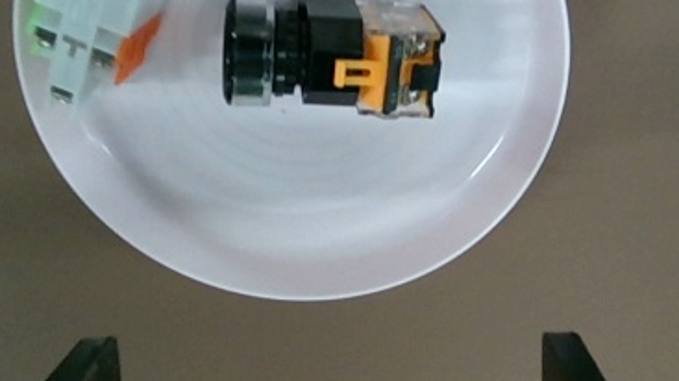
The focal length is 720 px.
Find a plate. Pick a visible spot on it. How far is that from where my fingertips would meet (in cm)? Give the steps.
Where the fingertips would meet: pixel (330, 348), depth: about 16.4 cm
Plate: pixel (335, 213), depth: about 27.8 cm
Forward = object depth - fingertip depth = 27.8 - 16.4 = 11.4 cm
Right of the fingertips: about -0.6 cm
Down from the fingertips: about -1.1 cm
Distance = sqrt(forward^2 + right^2 + down^2) = sqrt(11.4^2 + (-0.6)^2 + (-1.1)^2) = 11.5 cm
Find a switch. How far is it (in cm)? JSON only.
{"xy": [332, 52], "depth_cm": 21.4}
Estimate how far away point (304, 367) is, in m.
0.31
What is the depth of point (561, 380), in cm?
13.1
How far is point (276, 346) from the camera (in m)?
0.30
